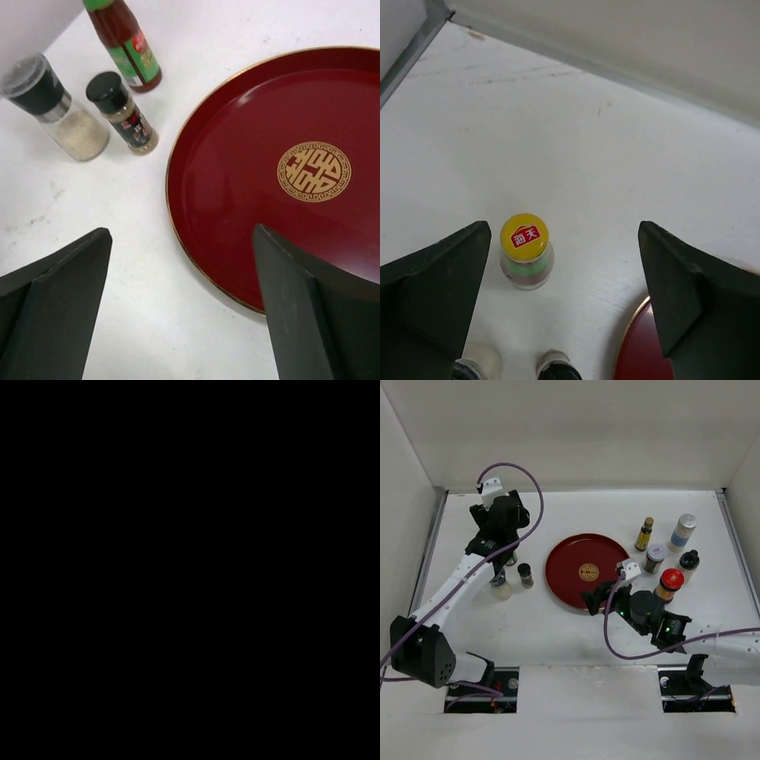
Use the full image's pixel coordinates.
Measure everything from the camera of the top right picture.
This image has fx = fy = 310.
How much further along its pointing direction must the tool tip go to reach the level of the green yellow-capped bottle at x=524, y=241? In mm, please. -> 24
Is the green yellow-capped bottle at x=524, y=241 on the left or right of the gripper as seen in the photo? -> left
